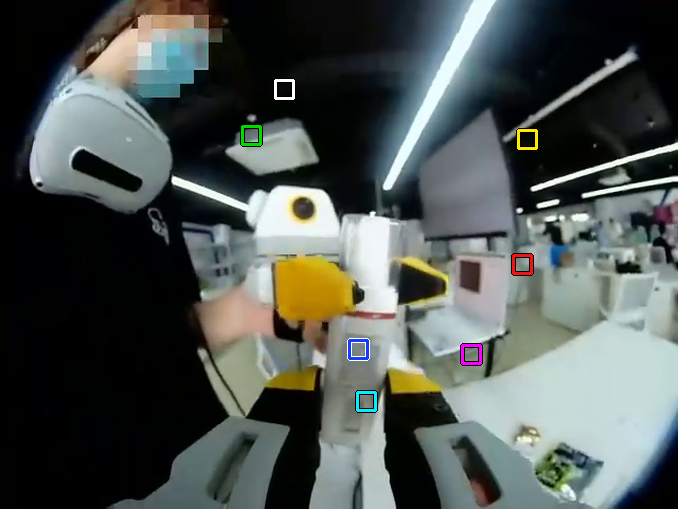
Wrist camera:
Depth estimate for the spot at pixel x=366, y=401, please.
0.09m.
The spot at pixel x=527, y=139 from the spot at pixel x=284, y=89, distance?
About 3.50m.
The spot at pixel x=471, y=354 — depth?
It's roughly 1.92m from the lens.
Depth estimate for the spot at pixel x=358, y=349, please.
Estimated at 0.09m.
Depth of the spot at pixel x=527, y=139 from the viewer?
2.32m from the camera.
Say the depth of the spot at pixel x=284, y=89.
Estimated at 1.69m.
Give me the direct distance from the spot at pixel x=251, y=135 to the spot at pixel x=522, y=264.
It comes to 4.05m.
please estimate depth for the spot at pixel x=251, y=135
2.04m or so.
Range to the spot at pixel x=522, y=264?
The spot at pixel x=522, y=264 sits about 2.71m away.
